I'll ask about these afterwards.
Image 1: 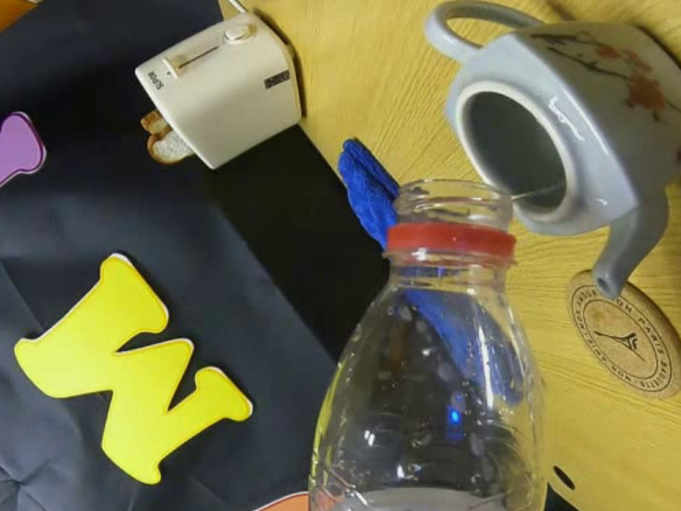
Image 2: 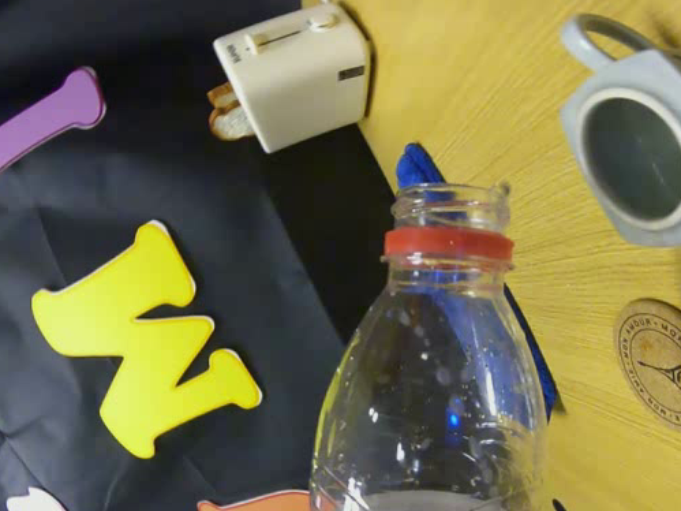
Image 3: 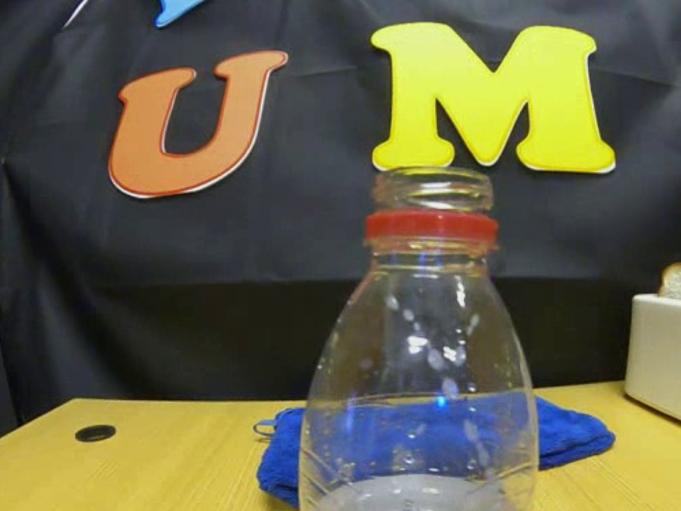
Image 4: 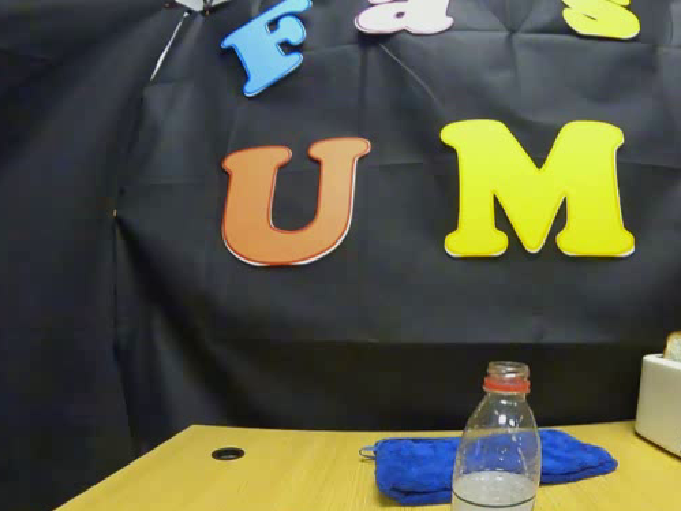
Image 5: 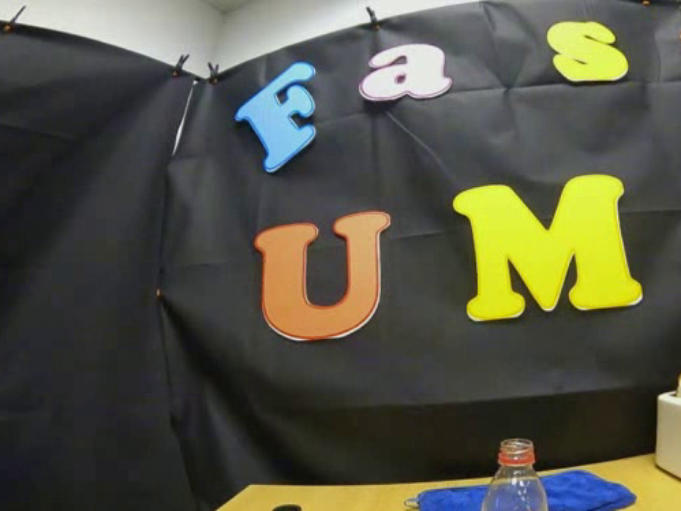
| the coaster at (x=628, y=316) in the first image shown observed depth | 21.8 centimetres |
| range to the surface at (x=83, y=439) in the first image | 59.1 centimetres |
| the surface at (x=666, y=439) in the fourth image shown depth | 42.9 centimetres |
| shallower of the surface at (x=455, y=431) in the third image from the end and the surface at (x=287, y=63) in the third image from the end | the surface at (x=455, y=431) in the third image from the end |
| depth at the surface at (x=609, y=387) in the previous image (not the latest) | 59.6 centimetres |
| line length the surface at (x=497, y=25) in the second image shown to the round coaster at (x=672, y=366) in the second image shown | 27.9 centimetres |
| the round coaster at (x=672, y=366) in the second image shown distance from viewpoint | 21.0 centimetres |
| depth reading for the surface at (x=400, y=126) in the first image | 36.6 centimetres |
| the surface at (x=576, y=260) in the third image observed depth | 49.0 centimetres |
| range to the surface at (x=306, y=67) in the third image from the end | 58.6 centimetres |
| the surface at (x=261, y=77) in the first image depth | 40.0 centimetres |
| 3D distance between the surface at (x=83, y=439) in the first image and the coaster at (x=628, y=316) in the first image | 78.2 centimetres |
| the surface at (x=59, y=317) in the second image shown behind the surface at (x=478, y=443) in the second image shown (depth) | 52.3 centimetres |
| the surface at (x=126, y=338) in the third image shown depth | 57.5 centimetres |
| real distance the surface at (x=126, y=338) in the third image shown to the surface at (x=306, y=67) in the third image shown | 50.2 centimetres |
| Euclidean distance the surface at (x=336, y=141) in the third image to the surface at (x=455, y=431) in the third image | 51.7 centimetres |
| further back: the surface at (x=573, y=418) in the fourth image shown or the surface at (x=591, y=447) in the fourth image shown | the surface at (x=573, y=418) in the fourth image shown |
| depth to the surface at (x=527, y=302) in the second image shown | 39.9 centimetres |
